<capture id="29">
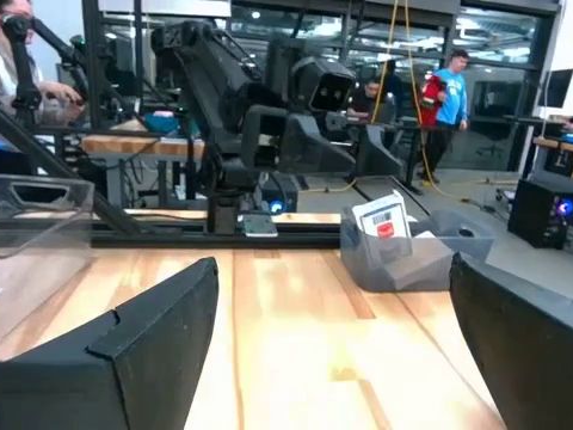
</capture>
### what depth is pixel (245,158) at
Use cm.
37.6 centimetres

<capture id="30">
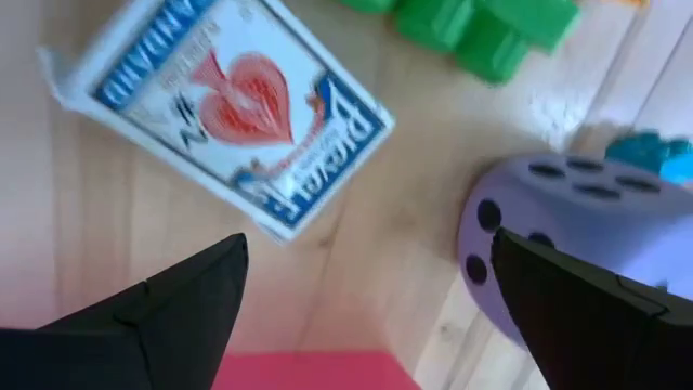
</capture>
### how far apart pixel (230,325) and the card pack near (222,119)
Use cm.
6.7 centimetres

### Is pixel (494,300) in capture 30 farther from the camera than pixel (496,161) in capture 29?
nope

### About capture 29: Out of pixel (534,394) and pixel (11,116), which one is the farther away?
pixel (11,116)

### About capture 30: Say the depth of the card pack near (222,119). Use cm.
12.0 centimetres

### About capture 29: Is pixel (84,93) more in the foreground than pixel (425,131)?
yep

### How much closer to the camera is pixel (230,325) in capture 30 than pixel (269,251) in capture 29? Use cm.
52.9 centimetres

